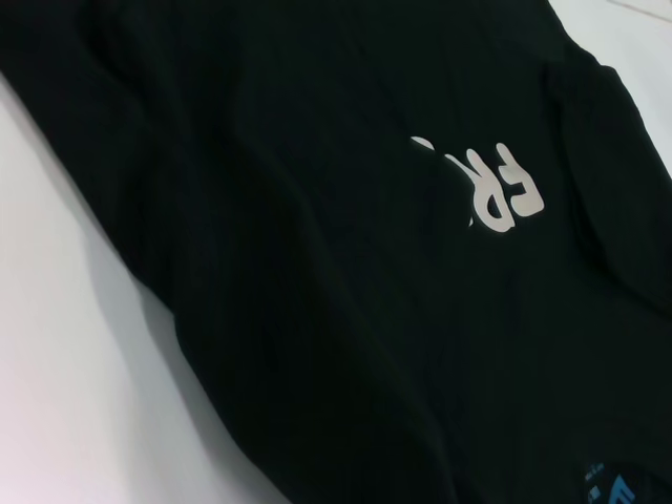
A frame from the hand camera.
A straight line from the point at (207, 133) to the shirt @ (315, 264) would be 7 centimetres long.
Of the point at (616, 336) and the shirt @ (315, 264), the more distant from the viewpoint is the point at (616, 336).
The depth of the point at (207, 133) is 23 centimetres.
